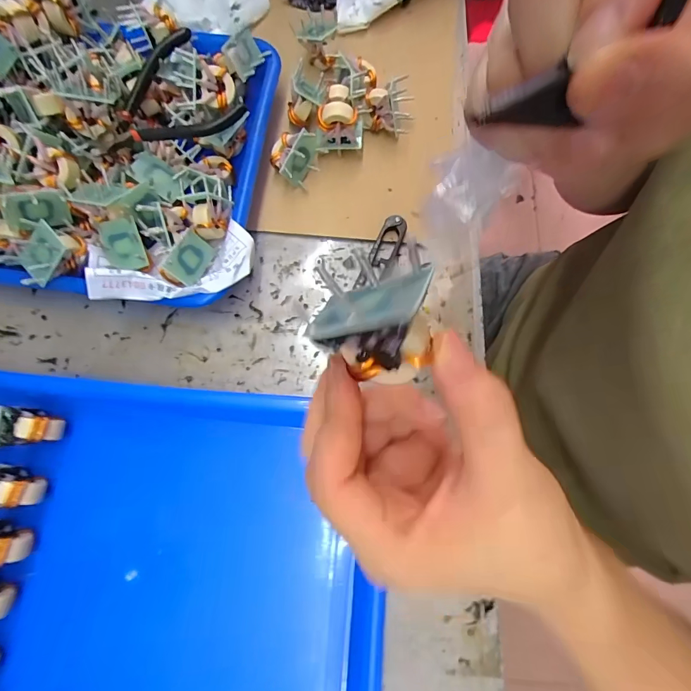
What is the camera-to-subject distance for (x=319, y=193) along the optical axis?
32.6cm

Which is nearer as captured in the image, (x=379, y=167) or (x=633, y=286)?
(x=633, y=286)

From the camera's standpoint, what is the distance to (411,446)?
0.16m

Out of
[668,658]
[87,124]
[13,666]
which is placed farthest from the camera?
[87,124]

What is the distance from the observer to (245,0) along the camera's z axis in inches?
14.21

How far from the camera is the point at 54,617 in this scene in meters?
0.25

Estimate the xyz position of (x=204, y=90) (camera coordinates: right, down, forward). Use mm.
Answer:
(-107, -193, 291)

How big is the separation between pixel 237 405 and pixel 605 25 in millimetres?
246

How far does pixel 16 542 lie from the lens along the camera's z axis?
0.24 metres

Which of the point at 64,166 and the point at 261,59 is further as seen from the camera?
the point at 261,59

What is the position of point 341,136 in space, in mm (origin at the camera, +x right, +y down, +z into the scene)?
(-3, -174, 320)

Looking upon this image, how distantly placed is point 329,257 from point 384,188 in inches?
3.12

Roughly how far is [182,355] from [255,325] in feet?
0.20

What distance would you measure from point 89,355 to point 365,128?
29.7cm

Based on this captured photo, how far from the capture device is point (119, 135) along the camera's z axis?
28.5cm

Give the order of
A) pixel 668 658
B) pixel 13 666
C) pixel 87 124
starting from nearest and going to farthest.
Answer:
pixel 668 658, pixel 13 666, pixel 87 124

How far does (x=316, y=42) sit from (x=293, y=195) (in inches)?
5.42

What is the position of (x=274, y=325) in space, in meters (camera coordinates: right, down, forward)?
(-0.056, -0.016, 0.300)

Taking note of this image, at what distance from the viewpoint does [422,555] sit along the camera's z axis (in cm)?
12.3

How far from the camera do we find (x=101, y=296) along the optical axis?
25.9 cm

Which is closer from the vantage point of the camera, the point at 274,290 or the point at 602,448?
the point at 602,448

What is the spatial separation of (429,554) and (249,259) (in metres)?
0.23

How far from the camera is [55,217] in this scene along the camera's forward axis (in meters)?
0.28
